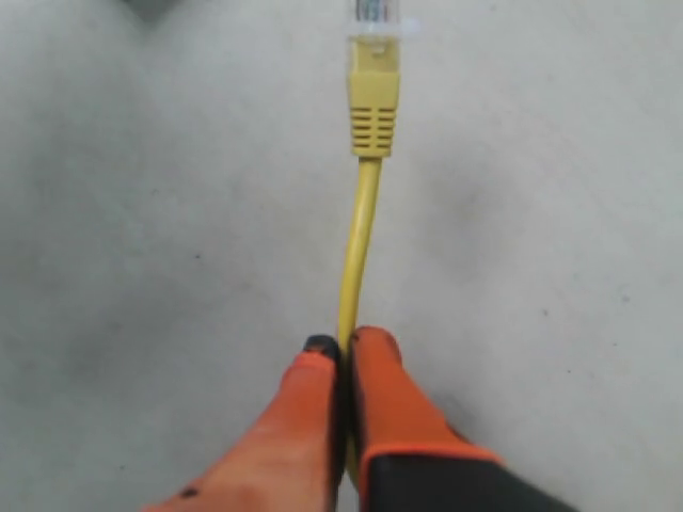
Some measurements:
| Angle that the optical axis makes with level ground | 88° |
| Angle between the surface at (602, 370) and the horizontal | 0° |
